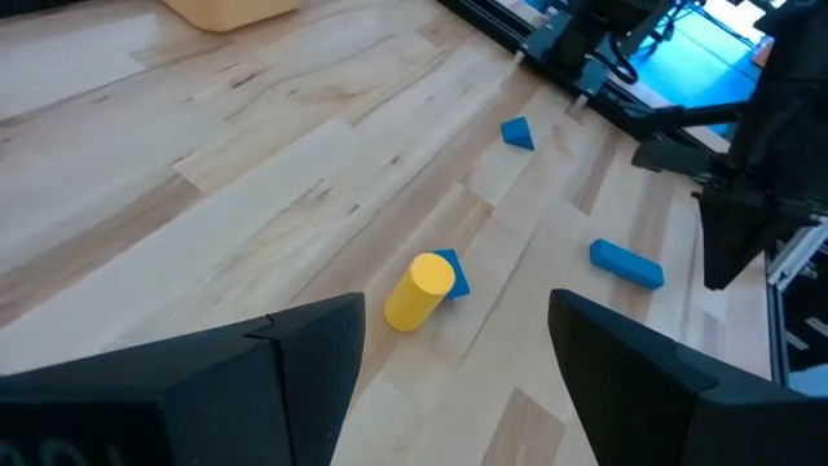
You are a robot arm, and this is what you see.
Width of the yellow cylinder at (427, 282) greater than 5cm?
Nope

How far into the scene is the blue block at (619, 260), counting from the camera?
40.9cm

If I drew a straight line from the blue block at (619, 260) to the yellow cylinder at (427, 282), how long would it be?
24.2cm

